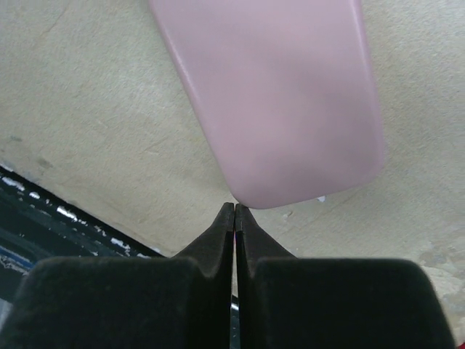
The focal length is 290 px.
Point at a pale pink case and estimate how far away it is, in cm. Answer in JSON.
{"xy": [275, 72], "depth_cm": 11.6}
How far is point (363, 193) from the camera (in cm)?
15.5
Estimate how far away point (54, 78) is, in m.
0.145
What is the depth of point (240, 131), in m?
0.128
